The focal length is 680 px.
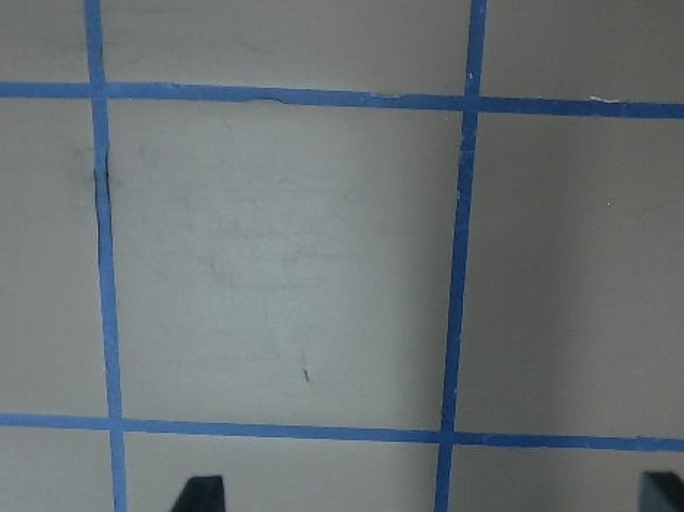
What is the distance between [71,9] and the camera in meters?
0.432

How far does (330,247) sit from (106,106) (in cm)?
17.2

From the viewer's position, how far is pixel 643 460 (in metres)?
0.488

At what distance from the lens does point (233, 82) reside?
437mm

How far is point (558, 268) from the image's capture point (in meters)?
0.456

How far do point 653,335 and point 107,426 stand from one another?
39.6 centimetres

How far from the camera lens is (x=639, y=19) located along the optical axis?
412 millimetres

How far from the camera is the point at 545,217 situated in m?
0.447

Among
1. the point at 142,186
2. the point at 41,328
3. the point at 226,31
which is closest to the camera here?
the point at 226,31

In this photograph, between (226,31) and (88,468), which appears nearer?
(226,31)

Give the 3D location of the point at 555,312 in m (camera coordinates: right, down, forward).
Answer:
(0.148, 0.039, 0.464)

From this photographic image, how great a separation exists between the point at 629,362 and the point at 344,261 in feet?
0.699

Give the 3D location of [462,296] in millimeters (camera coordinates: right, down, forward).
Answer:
(83, 28, 465)

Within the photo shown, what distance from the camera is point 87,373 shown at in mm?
495

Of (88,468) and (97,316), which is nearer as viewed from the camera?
(97,316)

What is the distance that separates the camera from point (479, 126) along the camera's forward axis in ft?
1.427

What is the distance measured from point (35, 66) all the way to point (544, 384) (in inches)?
15.85

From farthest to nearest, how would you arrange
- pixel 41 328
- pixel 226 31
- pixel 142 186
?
pixel 41 328
pixel 142 186
pixel 226 31

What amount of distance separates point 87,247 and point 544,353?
12.76 inches

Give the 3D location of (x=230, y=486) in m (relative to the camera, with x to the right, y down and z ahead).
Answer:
(-0.082, 0.172, 0.513)

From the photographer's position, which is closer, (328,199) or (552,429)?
(328,199)

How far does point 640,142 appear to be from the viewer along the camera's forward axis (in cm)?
43.1

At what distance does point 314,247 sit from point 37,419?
24.2cm
